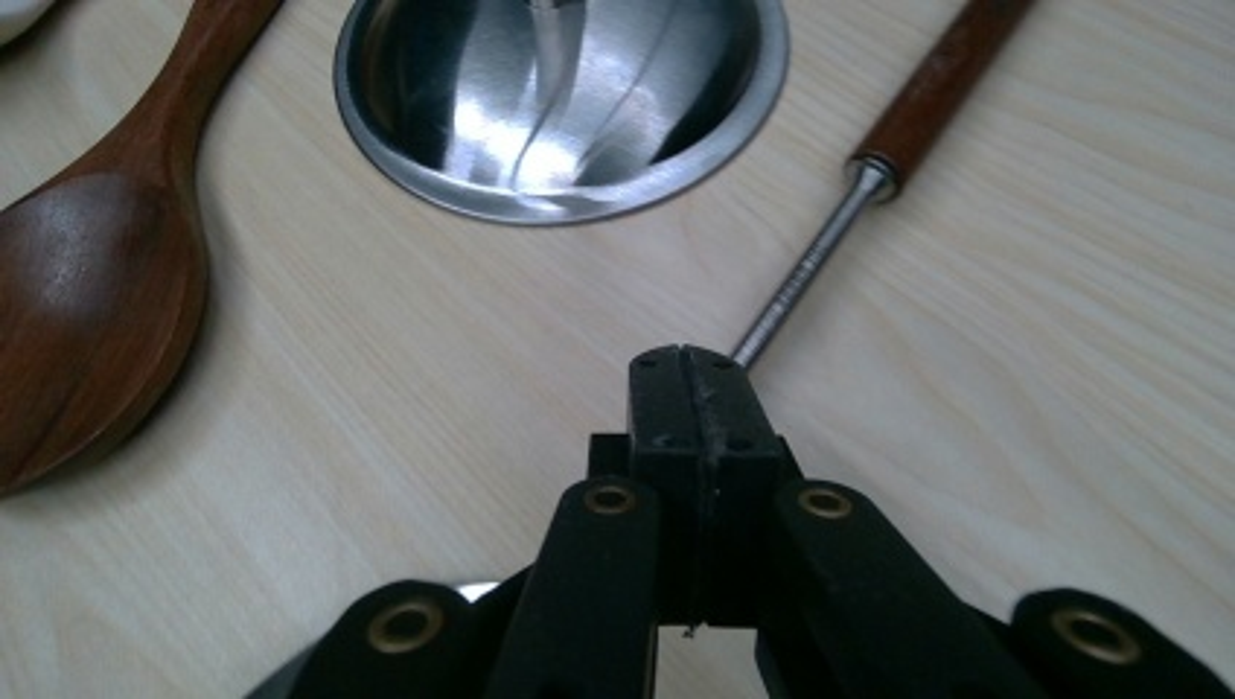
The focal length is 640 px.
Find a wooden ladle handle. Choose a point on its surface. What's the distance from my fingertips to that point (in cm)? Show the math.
Where the fingertips would meet: pixel (667, 386), depth ~ 11.2 cm
Wooden ladle handle: pixel (910, 123), depth ~ 17.7 cm
Ahead = object depth - fingertip depth = 17.7 - 11.2 = 6.5 cm
Right of the fingertips ~ 7.3 cm
Down from the fingertips ~ -7.0 cm
Distance = sqrt(ahead**2 + right**2 + down**2) = sqrt(6.5**2 + 7.3**2 + (-7.0)**2) = 12.0 cm
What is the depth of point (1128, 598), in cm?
13.5
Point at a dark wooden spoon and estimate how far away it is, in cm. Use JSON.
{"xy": [100, 234], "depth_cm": 17.0}
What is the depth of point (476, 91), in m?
0.196
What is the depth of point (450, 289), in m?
0.174
